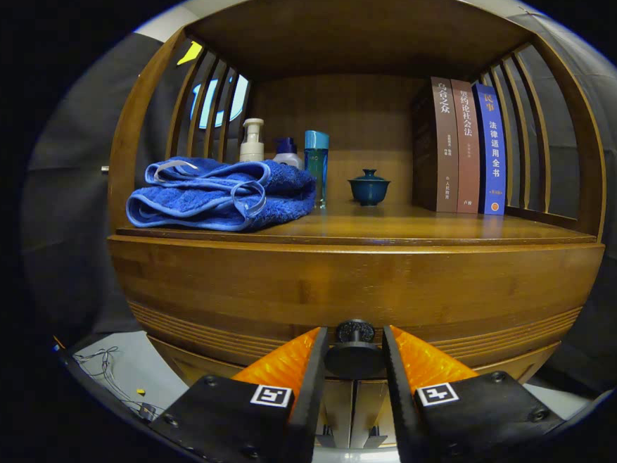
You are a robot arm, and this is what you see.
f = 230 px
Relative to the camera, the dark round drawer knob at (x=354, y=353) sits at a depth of 11.0 centimetres.
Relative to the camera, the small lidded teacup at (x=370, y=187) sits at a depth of 35.5 centimetres.
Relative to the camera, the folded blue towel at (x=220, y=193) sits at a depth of 17.9 centimetres.
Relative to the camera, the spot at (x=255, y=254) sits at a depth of 14.5 centimetres.
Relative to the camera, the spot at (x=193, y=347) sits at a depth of 17.6 centimetres.
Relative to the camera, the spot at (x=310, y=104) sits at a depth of 45.0 centimetres.
